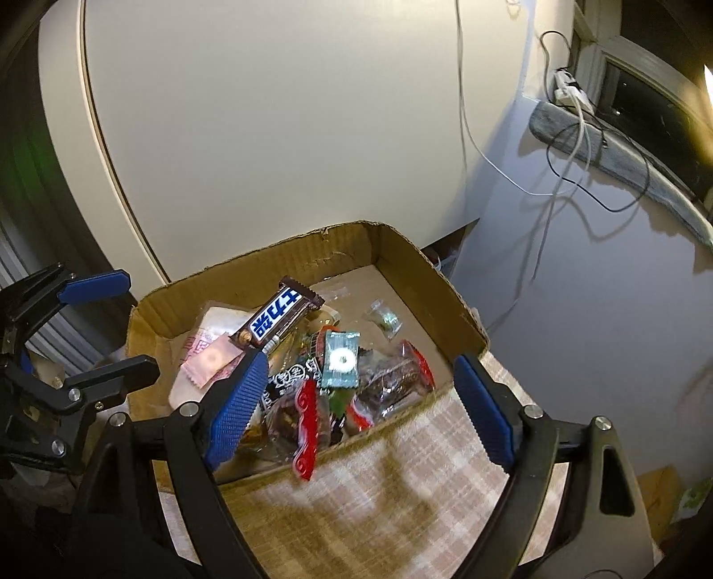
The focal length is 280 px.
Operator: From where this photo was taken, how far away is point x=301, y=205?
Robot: roughly 29.7 cm
